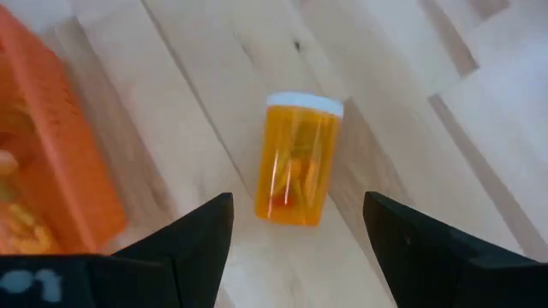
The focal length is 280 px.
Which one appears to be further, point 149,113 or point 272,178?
point 149,113

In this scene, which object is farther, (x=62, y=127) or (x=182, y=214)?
(x=182, y=214)

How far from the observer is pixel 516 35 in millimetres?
189

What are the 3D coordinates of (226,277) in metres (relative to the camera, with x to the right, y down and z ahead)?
(-0.031, 0.077, 0.175)

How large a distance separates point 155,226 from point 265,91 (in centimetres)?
11.3

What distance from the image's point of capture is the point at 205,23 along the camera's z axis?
0.622 feet

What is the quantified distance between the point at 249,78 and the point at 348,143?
7.9 cm

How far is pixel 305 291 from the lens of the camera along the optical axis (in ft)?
0.572

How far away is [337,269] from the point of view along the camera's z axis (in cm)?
17.5

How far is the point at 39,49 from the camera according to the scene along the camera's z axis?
0.159m

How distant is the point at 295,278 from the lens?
0.175m

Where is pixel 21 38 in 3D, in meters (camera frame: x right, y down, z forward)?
(-0.130, -0.060, 0.141)

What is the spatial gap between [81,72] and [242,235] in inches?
6.09

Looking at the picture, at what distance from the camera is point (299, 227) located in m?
0.178

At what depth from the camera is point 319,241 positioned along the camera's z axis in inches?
6.97

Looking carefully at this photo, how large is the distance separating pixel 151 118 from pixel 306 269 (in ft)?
0.463
